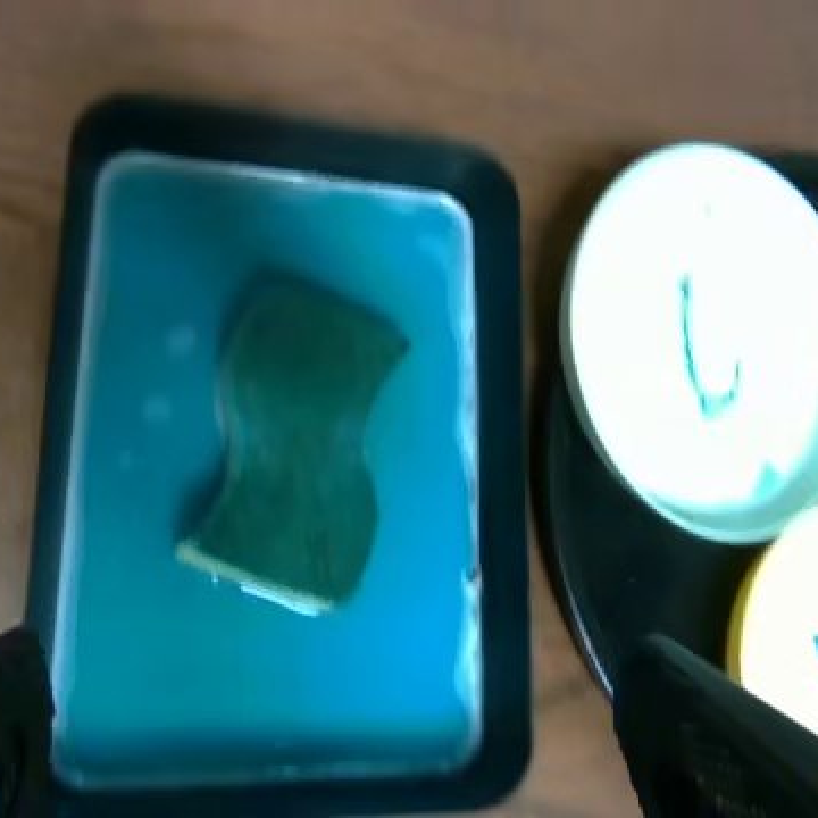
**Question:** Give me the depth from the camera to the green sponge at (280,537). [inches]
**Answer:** ~11.1 inches

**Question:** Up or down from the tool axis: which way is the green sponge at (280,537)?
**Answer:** Down

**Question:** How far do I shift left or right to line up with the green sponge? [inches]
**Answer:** Left: 0.8 inches

